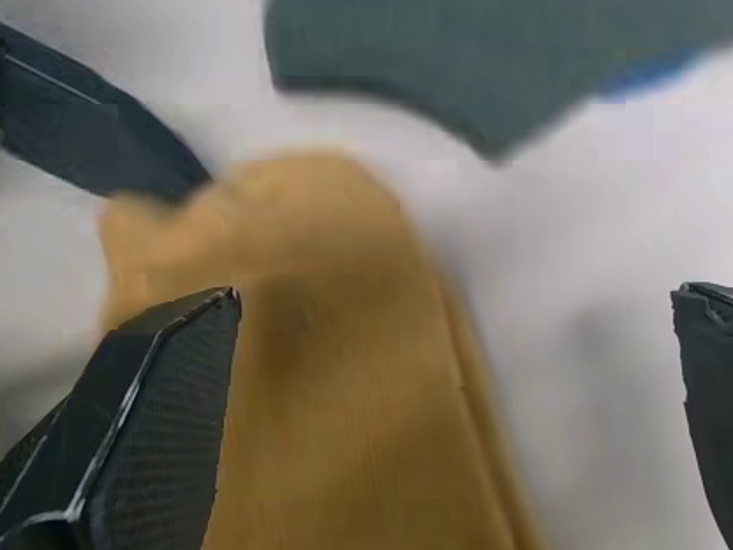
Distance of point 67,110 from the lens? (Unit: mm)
Approx. 142 mm.
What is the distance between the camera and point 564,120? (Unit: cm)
Approx. 17.9 cm.
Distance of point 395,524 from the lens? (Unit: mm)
Approx. 114 mm.
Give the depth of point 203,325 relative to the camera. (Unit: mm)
Approx. 88 mm.
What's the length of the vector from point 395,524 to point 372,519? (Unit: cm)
Approx. 0.4 cm.
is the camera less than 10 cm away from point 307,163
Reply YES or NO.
NO.
